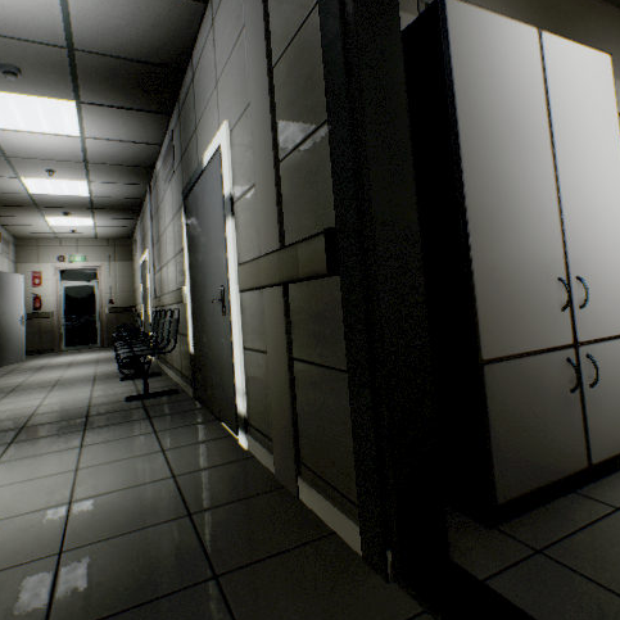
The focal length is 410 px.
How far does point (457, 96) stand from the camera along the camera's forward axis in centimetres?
157

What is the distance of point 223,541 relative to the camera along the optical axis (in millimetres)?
1726

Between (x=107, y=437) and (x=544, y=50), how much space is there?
3742 mm

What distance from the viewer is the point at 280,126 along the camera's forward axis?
77.1 inches

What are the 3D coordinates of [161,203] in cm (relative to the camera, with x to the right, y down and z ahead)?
(-228, -166, 619)

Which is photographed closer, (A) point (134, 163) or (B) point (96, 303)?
(A) point (134, 163)

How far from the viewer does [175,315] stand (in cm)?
545

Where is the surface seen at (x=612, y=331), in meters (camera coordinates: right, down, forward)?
(1.46, 0.10, 1.98)

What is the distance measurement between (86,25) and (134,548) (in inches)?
147

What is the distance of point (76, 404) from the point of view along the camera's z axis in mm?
4555

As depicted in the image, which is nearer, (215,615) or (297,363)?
(215,615)

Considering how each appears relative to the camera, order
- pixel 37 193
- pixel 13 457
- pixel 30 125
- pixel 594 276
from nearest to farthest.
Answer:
pixel 594 276
pixel 13 457
pixel 30 125
pixel 37 193

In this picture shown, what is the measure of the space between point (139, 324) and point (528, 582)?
1038 centimetres

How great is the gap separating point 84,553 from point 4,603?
0.28 m

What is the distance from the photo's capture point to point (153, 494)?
7.21 feet

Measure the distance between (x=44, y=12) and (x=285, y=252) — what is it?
9.85 ft

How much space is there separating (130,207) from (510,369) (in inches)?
358

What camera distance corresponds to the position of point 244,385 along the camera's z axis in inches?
108

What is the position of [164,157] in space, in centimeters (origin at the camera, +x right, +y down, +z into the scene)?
(-198, -210, 545)

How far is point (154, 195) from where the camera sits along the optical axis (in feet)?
22.6

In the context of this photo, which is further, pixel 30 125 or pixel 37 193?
pixel 37 193

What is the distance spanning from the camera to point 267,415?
2.42 m

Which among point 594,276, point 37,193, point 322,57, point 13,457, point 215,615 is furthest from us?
point 37,193
